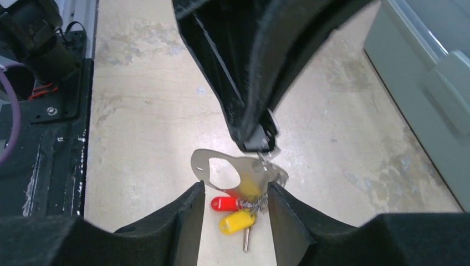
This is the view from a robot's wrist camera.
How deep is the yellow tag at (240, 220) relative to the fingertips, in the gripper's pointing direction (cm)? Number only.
4.6

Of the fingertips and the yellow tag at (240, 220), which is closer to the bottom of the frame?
the yellow tag at (240, 220)

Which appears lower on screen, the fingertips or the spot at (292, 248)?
the spot at (292, 248)

